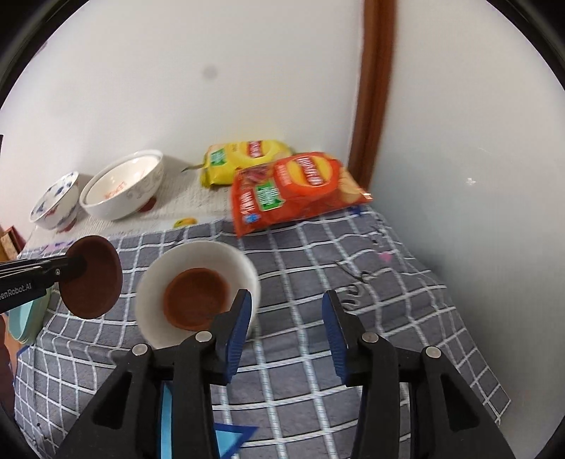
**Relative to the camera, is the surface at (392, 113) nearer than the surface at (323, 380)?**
no

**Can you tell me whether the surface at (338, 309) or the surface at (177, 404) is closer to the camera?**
the surface at (177, 404)

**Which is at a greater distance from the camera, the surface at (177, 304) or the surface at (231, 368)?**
the surface at (177, 304)

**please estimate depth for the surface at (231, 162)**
35.6 cm

